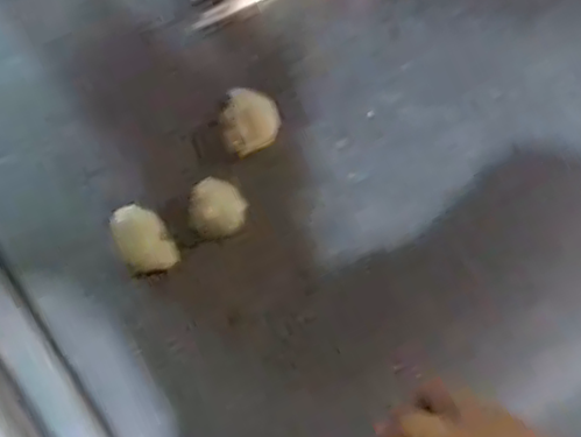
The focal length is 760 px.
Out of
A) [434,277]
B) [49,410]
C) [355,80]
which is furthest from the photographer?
[355,80]

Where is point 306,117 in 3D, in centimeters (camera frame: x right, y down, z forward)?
(1.3, -7.9, 59.5)

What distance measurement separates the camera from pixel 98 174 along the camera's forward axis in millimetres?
591

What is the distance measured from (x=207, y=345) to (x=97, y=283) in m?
0.09

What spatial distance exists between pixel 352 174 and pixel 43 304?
0.25 m

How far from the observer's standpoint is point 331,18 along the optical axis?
0.64 meters

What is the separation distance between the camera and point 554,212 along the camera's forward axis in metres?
0.60

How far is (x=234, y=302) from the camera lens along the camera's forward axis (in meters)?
0.57

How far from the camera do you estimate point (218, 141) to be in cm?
58.6

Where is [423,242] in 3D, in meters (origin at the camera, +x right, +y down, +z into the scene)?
(0.100, 0.018, 0.579)

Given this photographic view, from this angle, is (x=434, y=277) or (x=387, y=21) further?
(x=387, y=21)

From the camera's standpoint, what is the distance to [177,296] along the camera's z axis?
56.2 centimetres

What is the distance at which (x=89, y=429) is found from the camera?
1.675 ft

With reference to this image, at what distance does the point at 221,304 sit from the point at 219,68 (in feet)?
0.61

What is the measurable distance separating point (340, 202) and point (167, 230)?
0.435 feet

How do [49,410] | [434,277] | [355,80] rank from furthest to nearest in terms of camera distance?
1. [355,80]
2. [434,277]
3. [49,410]

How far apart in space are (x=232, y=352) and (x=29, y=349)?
14.4cm

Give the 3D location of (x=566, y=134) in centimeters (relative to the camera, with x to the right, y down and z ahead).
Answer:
(22.2, -6.7, 62.1)

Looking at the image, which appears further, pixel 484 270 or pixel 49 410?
pixel 484 270

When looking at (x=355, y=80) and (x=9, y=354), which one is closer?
(x=9, y=354)

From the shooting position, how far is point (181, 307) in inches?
22.12

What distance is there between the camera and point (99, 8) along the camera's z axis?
2.149 feet

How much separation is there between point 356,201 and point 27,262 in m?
0.25
